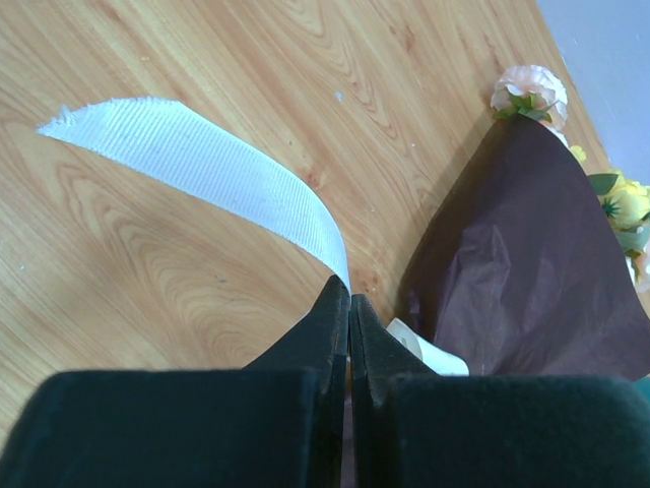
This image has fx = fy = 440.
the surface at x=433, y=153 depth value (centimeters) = 39.6
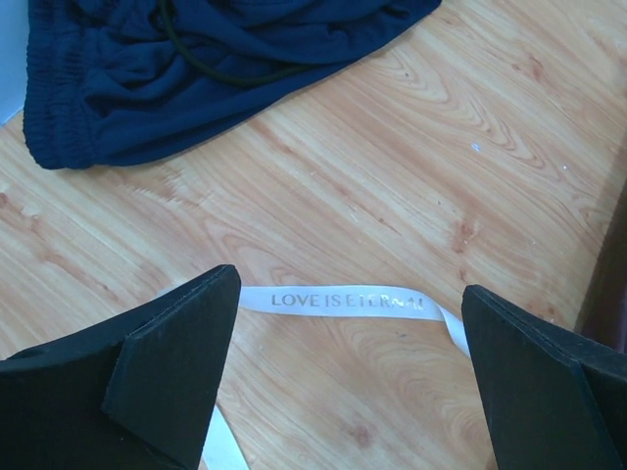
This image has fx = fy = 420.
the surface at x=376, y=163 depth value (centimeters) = 33.8
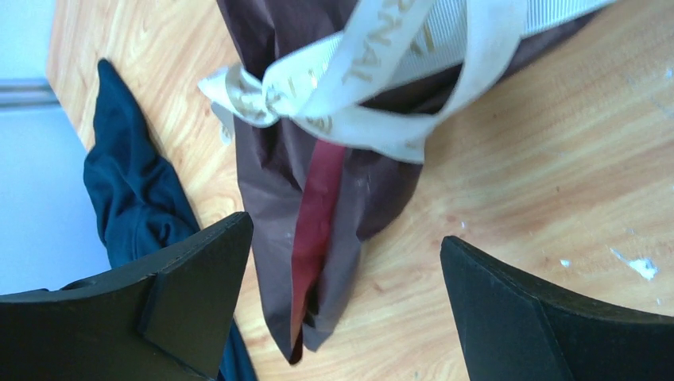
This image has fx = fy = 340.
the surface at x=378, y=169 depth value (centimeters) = 14.9
